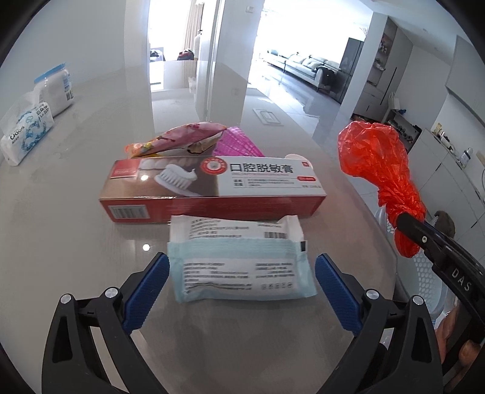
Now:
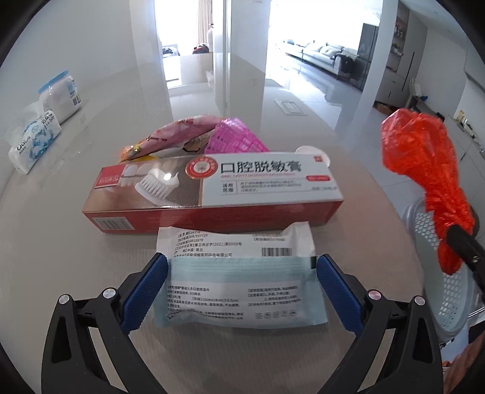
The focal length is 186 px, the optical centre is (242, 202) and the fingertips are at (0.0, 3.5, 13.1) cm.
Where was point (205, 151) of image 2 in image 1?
[213, 153]
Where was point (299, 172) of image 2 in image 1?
[291, 173]
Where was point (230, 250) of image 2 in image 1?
[240, 232]
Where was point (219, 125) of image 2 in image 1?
[225, 132]
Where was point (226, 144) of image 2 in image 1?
[231, 148]
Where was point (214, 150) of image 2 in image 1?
[220, 153]
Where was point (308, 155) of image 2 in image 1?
[297, 161]
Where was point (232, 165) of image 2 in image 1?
[239, 166]
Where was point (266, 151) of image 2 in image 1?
[262, 156]
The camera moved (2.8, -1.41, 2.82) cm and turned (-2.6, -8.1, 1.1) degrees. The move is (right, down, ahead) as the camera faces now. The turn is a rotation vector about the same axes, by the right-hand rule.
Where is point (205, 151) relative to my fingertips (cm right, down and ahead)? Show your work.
Match in image 1: (213, 153)
Lens distortion: small
With the camera's turn undone = (213, 153) rotated by (2.6, 8.1, -1.1) degrees = (238, 145)
Shift in x = 238 - 205 = 33 px
Pixels from centre = 238 - 242 = -4 px
Depth = (focal length · move right - pixels from centre · move ahead) / shift = (186 · 2.8 - (-4) · 2.82) / 33 = (520.8 - (-11.28)) / 33 = 532.08 / 33 = 16.1 cm
Right of the camera ≈ -3.3 cm
Down from the camera ≈ -4.7 cm
From the fingertips = (right, down, depth) - fingertips = (-3.3, -4.7, 16.1) - (0.0, 3.5, 13.1) = (-3.3, -8.2, 3.0) cm
Would the fingertips close on that exact spot? no
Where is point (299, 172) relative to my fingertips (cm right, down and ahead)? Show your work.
Match in image 1: (291, 173)
Lens distortion: small
With the camera's turn undone = (291, 173) rotated by (2.6, 8.1, -1.1) degrees = (320, 161)
Shift in x = 320 - 299 = 21 px
Pixels from centre = 320 - 242 = 78 px
Depth = (focal length · move right - pixels from centre · move ahead) / shift = (186 · 2.8 - 78 · 2.82) / 21 = (520.8 - 219.96) / 21 = 300.84 / 21 = 14.3 cm
Right of the camera ≈ 4.5 cm
Down from the camera ≈ -2.4 cm
From the fingertips = (right, down, depth) - fingertips = (4.5, -2.4, 14.3) - (0.0, 3.5, 13.1) = (4.5, -5.9, 1.2) cm
Would the fingertips close on that exact spot? no
